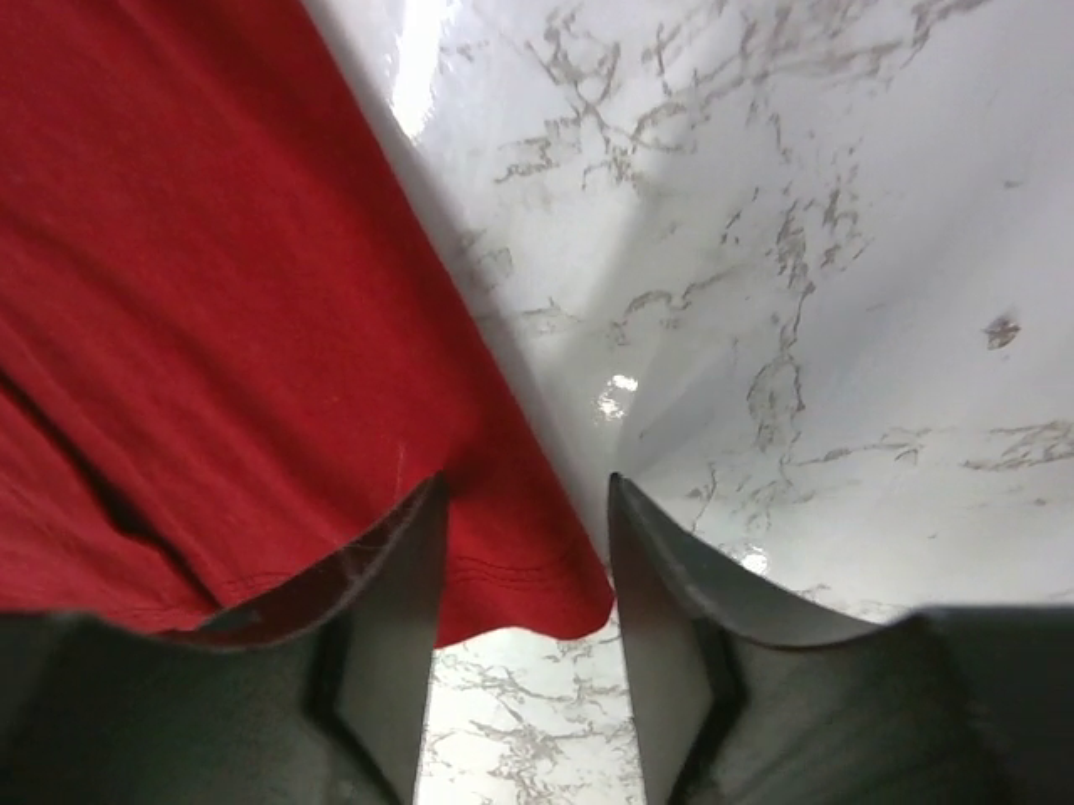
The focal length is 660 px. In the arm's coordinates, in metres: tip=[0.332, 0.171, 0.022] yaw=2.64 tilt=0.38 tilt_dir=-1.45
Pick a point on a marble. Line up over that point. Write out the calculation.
Marble: at (755, 238)
Spot straight below the gripper: (530, 480)
Offset right in the picture ≈ 0.042 m
Offset up in the picture ≈ 0.059 m
Picture right, in the arm's axes = (cos(yaw), sin(yaw)) = (cos(2.64), sin(2.64)) = (-0.877, 0.481)
Picture up, in the arm's axes = (-sin(yaw), cos(yaw)) = (-0.481, -0.877)
Move = offset right * picture right + offset up * picture up = 0.042 * (-0.877, 0.481) + 0.059 * (-0.481, -0.877) = (-0.065, -0.032) m
Goal = tip + move = (0.332, 0.171) + (-0.065, -0.032) = (0.267, 0.139) m
Length of the move = sqrt((-0.065)^2 + (-0.032)^2) = 0.072 m
Lined up to begin with (within 0.02 m)? 0.072 >= 0.02, so no
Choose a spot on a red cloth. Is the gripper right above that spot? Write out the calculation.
Red cloth: at (244, 356)
Spot straight below the gripper: (530, 480)
Offset right in the picture ≈ -0.067 m
Offset up in the picture ≈ 0.026 m
Picture right, in the arm's axes = (cos(yaw), sin(yaw)) = (cos(2.64), sin(2.64)) = (-0.877, 0.481)
Picture up, in the arm's axes = (-sin(yaw), cos(yaw)) = (-0.481, -0.877)
Move = offset right * picture right + offset up * picture up = -0.067 * (-0.877, 0.481) + 0.026 * (-0.481, -0.877) = (0.046, -0.055) m
Goal = tip + move = (0.332, 0.171) + (0.046, -0.055) = (0.378, 0.116) m
Length of the move = sqrt(0.046^2 + (-0.055)^2) = 0.072 m
Lined up (within 0.02 m)? 0.072 >= 0.02, so no
